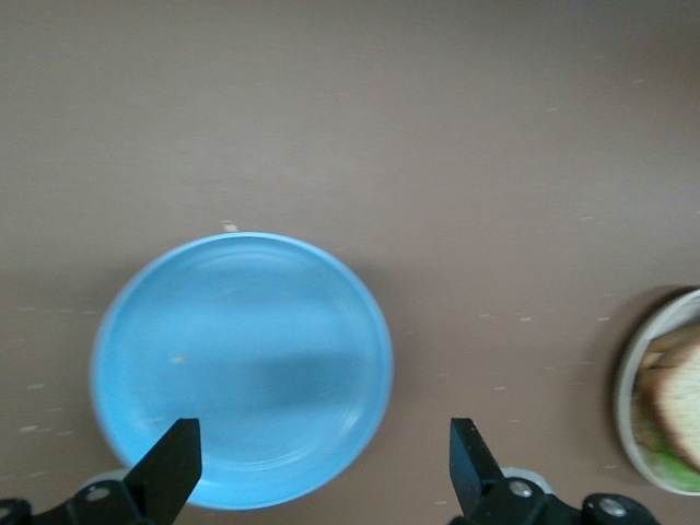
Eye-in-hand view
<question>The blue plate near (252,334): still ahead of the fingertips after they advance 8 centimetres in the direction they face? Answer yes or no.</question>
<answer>yes</answer>
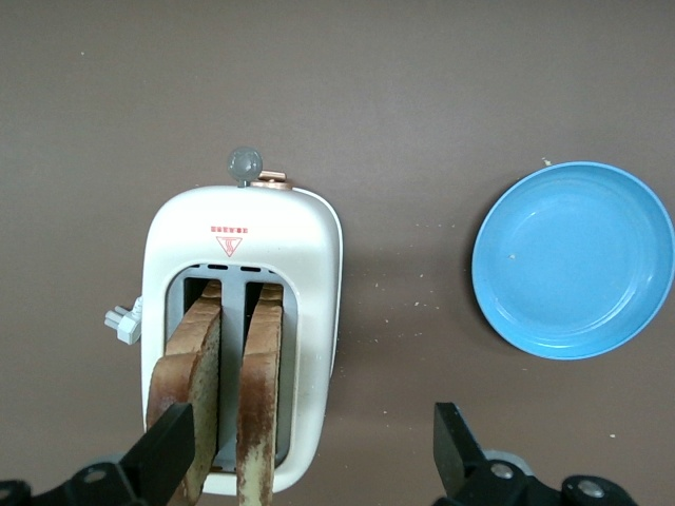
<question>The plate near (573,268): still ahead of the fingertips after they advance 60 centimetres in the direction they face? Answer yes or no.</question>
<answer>no</answer>
